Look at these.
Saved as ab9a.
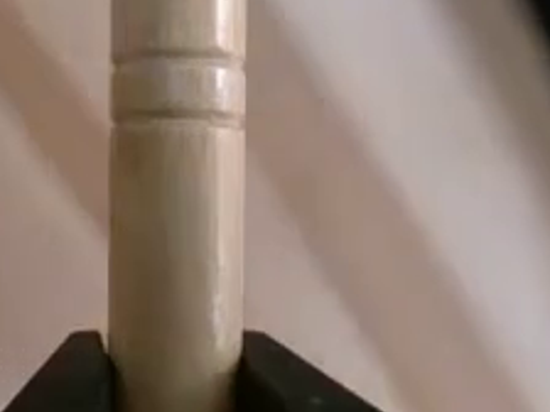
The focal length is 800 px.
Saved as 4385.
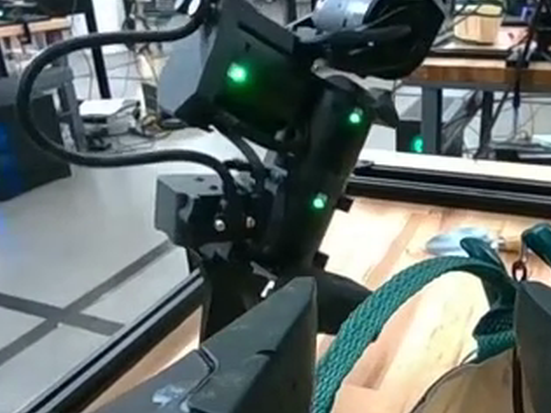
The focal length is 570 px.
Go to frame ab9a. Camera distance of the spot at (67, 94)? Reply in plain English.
The spot at (67, 94) appears at a camera distance of 177 millimetres.

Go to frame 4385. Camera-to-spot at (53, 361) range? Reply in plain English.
The spot at (53, 361) lies at roughly 2196 millimetres from the camera.

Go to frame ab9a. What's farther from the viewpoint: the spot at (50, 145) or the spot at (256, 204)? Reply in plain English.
Of the spot at (50, 145) and the spot at (256, 204), the one farther from the camera is the spot at (256, 204).

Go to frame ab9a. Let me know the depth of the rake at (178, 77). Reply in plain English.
The range from the camera to the rake at (178, 77) is 86 millimetres.

